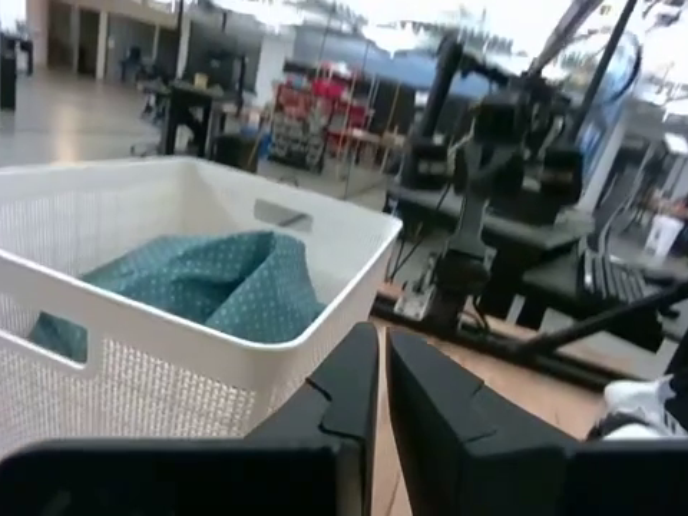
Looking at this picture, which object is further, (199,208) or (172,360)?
(199,208)

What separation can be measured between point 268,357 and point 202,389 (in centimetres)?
4.0

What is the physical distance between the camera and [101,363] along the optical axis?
9.19 inches

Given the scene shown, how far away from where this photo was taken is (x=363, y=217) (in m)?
0.519

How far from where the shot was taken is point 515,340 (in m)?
0.714

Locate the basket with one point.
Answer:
(135,287)

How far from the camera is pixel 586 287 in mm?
834

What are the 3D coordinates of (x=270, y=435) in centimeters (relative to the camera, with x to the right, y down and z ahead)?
(-1.0, 2.3, 6.0)

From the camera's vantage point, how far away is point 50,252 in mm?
417

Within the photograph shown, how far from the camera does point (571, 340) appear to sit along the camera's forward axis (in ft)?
2.268

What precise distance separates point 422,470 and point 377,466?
1.113 ft

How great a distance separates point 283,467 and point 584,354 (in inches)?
31.44

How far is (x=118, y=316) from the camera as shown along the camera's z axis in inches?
8.54

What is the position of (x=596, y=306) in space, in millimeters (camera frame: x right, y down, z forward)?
(448, 85, 823)

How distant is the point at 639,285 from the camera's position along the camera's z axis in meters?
0.906

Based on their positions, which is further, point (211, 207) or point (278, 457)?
point (211, 207)

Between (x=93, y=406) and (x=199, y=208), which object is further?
(x=199, y=208)

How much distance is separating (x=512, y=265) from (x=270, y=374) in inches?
32.02
